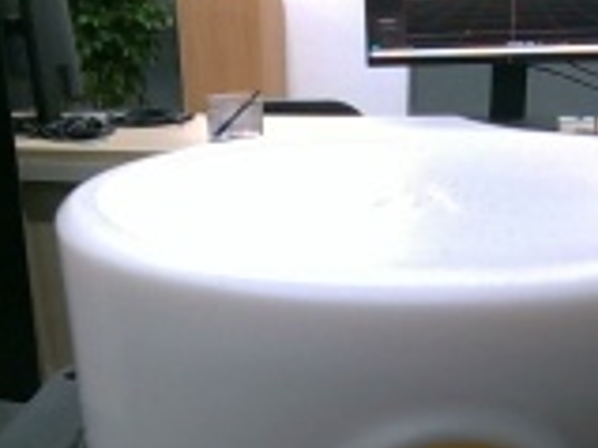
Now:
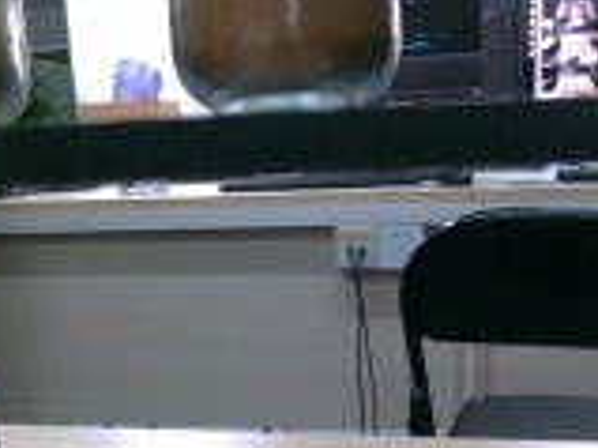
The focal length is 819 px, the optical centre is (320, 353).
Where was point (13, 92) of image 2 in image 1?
out of view
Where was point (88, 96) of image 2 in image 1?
out of view
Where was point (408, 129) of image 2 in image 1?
out of view
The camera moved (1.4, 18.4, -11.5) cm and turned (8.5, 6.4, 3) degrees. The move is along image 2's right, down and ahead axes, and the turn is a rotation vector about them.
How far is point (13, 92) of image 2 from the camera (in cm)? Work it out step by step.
Match in image 1: out of view, so can't triangulate
Estimated depth ~ 23.8 cm
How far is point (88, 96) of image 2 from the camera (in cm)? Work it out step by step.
Match in image 1: out of view, so can't triangulate
Estimated depth ~ 483.0 cm
